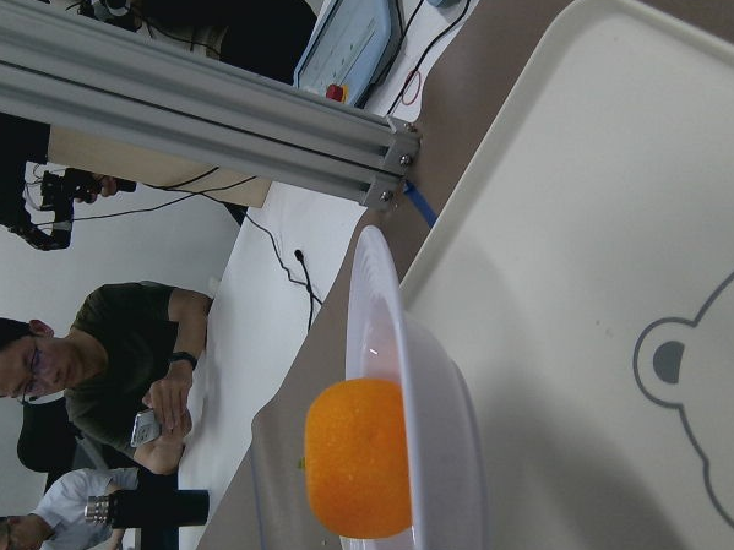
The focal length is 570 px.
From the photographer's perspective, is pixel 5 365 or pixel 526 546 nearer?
pixel 526 546

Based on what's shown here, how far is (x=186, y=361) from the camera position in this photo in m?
1.30

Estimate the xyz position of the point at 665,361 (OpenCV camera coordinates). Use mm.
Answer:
(121, 35, 229)

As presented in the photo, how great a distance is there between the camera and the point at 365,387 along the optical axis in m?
0.22

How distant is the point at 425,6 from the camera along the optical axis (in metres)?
0.69

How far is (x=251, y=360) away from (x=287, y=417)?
511mm

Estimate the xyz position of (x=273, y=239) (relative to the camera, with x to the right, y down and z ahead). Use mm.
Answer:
(-178, -68, 1080)

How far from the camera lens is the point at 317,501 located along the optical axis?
0.683 ft

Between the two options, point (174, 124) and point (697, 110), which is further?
point (174, 124)

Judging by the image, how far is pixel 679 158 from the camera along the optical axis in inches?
9.39

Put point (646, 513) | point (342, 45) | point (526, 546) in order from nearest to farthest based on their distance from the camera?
point (646, 513) → point (526, 546) → point (342, 45)

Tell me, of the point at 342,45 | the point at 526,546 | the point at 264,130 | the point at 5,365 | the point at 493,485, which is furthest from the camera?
the point at 5,365

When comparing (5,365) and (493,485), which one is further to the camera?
(5,365)

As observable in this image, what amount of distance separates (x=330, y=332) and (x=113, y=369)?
46.43 inches

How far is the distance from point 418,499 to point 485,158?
9.83 inches

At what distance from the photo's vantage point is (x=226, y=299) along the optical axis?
1348 millimetres

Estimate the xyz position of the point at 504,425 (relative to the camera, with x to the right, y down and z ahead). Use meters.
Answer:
(0.074, 0.081, 0.305)

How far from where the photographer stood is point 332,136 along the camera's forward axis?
0.41m

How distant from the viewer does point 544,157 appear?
1.022 ft

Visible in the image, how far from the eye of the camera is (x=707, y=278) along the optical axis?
219 mm

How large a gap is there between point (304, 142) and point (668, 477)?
0.979 ft

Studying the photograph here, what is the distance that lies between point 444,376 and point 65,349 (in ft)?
4.80
